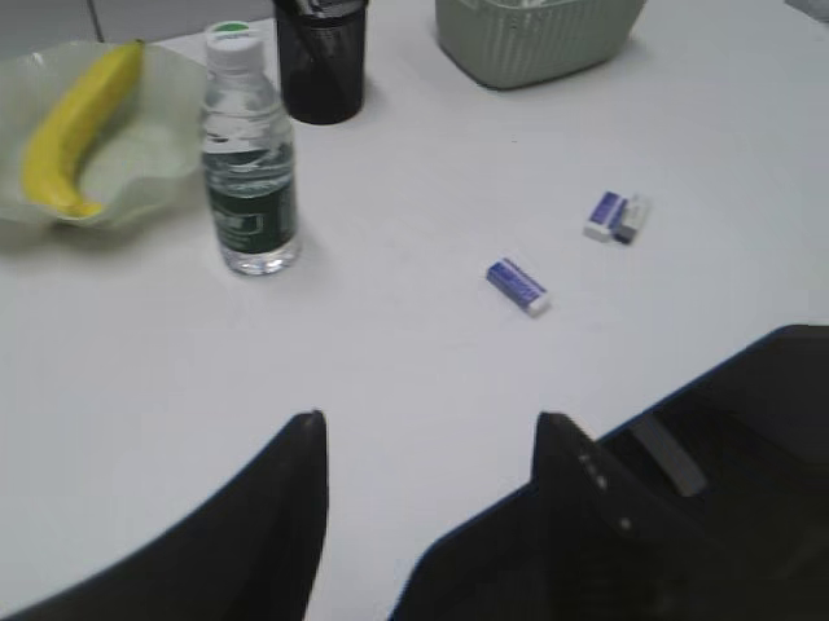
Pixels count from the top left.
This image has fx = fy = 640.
<question>Test item: indicate whether the bottle is located left or right of the gripper.</question>
<answer>left</answer>
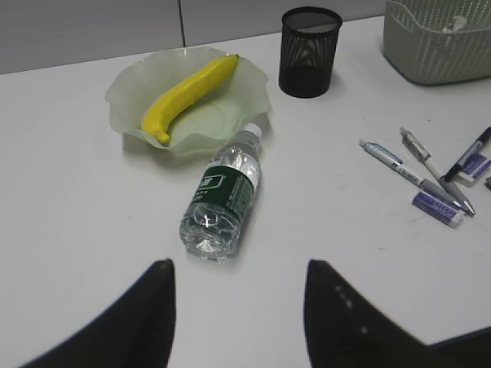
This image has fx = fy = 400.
<question>Test item: indicate whether the blue-and-white eraser at column 434, row 206 is located left or right of the gripper.</question>
<answer>right</answer>
